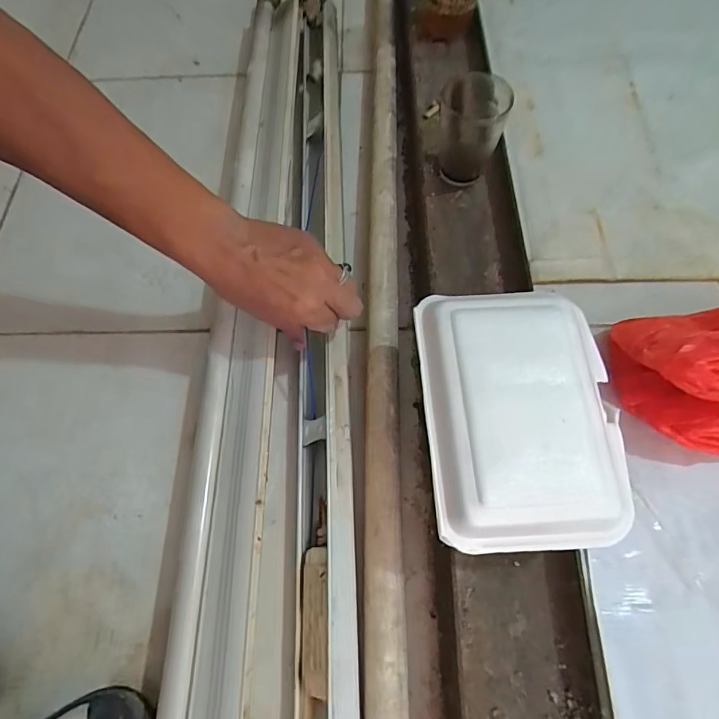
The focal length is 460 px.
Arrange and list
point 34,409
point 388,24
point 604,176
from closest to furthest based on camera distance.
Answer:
point 34,409, point 604,176, point 388,24

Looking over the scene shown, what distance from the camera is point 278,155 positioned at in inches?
20.97

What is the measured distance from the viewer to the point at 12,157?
27.3cm

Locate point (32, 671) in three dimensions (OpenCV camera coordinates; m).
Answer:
(-0.260, 0.249, 0.364)

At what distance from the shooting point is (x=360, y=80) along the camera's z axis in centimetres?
60.6

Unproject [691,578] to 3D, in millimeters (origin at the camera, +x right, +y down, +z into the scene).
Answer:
(264, 174, 363)

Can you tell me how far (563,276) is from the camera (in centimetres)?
47.6

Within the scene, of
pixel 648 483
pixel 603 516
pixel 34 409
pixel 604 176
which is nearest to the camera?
pixel 603 516

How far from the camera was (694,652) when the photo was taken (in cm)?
34.6

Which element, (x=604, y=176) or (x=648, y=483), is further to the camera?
(x=604, y=176)

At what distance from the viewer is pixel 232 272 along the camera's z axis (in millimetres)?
326

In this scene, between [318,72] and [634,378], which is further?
[318,72]

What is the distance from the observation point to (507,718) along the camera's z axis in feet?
1.029

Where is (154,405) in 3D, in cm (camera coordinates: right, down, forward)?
(-20.0, 4.5, 44.5)

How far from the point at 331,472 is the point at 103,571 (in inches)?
8.51

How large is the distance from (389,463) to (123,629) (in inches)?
10.10

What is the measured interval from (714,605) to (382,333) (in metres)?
0.341

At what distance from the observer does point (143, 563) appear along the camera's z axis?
0.392 meters

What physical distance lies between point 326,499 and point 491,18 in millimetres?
607

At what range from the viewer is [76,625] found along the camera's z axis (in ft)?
1.237

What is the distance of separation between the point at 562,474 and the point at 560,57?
618 mm

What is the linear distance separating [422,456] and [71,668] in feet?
1.088

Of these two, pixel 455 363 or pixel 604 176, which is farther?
pixel 604 176
